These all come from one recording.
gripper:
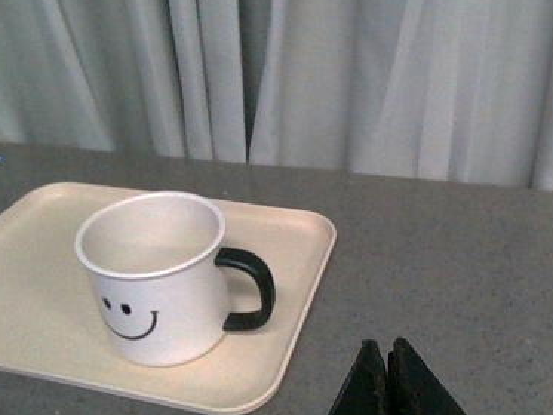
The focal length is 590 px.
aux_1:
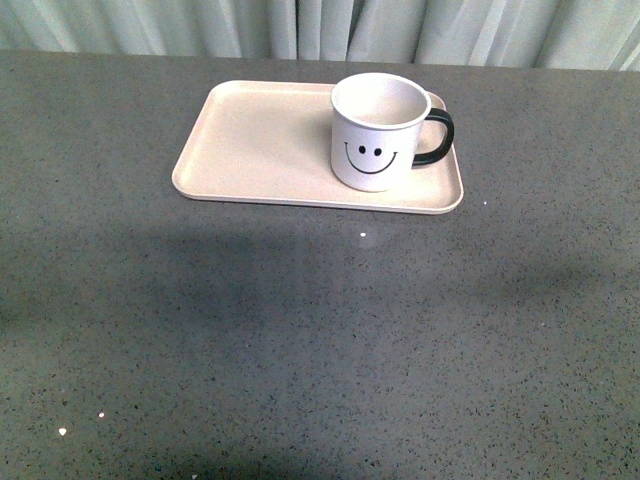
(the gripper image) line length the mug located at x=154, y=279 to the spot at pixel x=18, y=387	137 millimetres
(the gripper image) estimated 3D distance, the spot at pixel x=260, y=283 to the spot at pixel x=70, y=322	164 millimetres
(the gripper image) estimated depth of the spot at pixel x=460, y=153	576 millimetres
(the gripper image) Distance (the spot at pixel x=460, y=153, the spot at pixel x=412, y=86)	89 millimetres
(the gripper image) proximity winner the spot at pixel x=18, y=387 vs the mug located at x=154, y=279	The mug located at x=154, y=279
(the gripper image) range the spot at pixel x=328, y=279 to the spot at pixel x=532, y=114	263 millimetres
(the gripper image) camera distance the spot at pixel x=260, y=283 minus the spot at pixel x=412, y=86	-164 millimetres
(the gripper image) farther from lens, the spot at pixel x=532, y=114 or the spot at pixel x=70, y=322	The spot at pixel x=532, y=114
